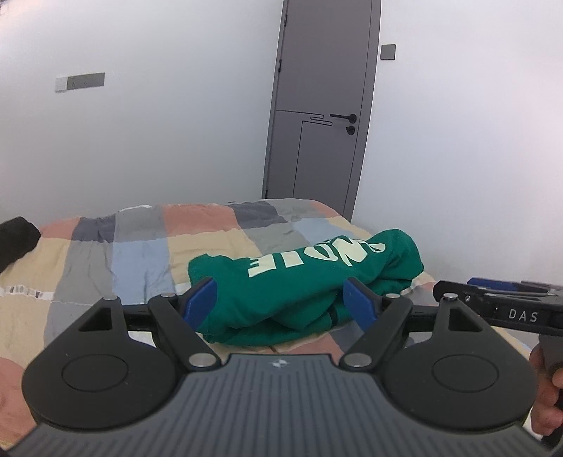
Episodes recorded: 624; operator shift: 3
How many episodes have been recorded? 624 episodes
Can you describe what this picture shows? A bundle of green and white fabric lies on a patchwork cover in a white-walled room, with a black gripper in the foreground and a hand at the right edge.
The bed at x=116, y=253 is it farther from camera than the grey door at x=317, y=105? no
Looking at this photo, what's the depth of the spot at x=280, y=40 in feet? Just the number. 5.8
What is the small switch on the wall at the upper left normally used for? It is normally used to turn lights on and off.
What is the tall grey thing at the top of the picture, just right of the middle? A door
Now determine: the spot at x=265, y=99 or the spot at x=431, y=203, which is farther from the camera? spot at x=265, y=99
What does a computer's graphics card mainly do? It processes and renders the images shown on the screen.
